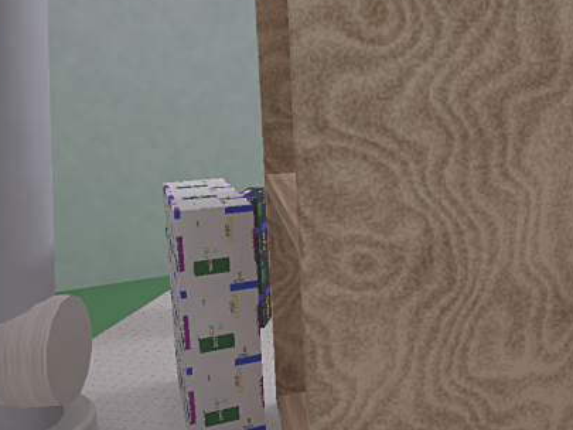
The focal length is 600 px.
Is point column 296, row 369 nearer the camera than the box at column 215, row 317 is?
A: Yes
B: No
B

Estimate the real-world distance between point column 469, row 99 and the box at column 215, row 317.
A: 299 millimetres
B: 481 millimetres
A

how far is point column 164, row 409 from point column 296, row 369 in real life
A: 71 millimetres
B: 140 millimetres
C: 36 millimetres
B

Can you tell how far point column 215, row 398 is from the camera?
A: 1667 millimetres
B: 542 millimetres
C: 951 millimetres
B

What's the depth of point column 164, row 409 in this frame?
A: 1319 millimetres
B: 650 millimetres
B

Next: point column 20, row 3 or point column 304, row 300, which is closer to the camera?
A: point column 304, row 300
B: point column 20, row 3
A

